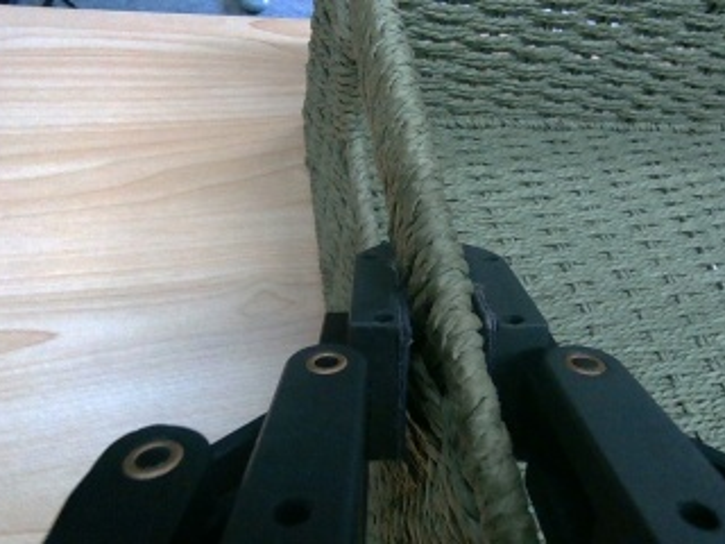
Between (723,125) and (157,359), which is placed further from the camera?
(723,125)

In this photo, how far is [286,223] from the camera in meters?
0.22

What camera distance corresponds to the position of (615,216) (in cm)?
22.9

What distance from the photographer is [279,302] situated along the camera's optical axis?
0.20m

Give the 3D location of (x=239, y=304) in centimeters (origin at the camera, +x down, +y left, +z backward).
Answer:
(1.3, 4.8, -19.3)

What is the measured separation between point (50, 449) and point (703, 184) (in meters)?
0.31

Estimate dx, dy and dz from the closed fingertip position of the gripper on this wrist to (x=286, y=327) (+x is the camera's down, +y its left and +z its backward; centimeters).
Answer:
(1.4, 4.3, -7.7)

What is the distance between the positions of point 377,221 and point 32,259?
0.15 meters

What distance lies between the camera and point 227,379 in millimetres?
176

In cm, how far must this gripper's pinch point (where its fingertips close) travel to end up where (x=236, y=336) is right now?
9.6

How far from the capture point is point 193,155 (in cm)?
23.0

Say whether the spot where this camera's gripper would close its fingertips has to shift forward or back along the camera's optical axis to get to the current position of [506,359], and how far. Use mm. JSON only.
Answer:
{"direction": "back", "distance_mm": 37}

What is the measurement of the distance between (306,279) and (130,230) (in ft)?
0.24

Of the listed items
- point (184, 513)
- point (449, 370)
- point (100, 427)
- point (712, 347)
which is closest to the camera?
point (184, 513)

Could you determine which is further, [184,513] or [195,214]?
[195,214]

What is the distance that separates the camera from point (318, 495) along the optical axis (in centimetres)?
5.1

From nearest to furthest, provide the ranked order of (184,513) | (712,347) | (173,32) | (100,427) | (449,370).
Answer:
(184,513) → (449,370) → (100,427) → (712,347) → (173,32)

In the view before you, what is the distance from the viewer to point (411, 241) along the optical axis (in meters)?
0.09

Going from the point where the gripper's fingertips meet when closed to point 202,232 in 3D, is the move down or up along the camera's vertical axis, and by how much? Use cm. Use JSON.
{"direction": "up", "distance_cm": 2.4}

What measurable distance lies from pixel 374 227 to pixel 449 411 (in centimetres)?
5.5

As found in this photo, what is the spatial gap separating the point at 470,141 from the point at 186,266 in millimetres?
146

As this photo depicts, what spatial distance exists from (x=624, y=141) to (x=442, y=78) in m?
0.11

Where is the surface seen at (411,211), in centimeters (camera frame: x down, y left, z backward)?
(-1.1, -0.9, -8.9)

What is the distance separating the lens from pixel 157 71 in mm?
256

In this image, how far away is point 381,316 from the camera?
0.08m

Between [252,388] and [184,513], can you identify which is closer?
[184,513]

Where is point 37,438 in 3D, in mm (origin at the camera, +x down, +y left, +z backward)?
(52, 102, -158)
